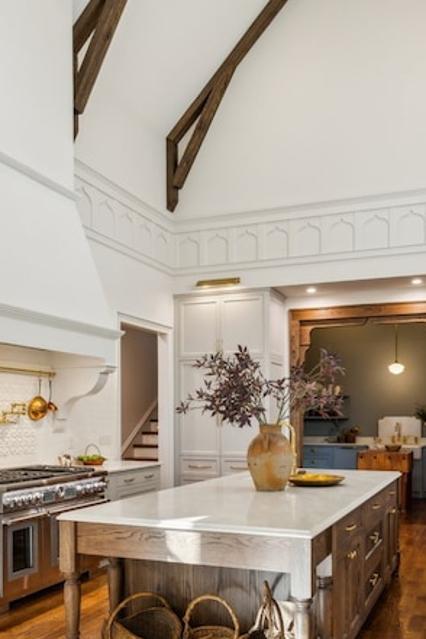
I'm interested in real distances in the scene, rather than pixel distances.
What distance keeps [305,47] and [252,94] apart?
75 centimetres

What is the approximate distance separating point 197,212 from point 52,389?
3174 mm

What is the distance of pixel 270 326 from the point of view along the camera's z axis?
7379 millimetres

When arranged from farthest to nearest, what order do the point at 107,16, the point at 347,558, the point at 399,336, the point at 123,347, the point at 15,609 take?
the point at 399,336 → the point at 123,347 → the point at 107,16 → the point at 15,609 → the point at 347,558

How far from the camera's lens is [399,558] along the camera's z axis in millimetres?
4551

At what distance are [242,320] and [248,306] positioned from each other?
0.18 meters

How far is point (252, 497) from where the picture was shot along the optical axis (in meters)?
3.06

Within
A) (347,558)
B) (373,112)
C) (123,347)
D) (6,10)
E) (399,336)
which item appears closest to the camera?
(347,558)

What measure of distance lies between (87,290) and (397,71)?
424cm

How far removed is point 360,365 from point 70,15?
28.6 ft

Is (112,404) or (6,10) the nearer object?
(6,10)

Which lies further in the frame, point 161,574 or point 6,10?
point 6,10

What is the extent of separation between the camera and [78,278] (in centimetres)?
518

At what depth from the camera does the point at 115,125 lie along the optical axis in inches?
271

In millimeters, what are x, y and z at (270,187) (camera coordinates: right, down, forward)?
(686, -1452, 7622)

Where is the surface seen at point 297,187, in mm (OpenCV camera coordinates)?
(989, -1434, 7498)

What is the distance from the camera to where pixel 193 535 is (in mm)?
2381

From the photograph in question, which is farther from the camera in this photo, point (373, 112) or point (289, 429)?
point (373, 112)

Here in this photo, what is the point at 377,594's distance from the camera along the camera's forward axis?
353 centimetres

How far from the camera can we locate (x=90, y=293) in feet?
17.4

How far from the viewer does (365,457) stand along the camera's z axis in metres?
8.52

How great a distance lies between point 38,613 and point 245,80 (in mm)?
6219

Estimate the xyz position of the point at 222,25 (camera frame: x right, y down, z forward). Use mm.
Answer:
(135, -2968, 7190)
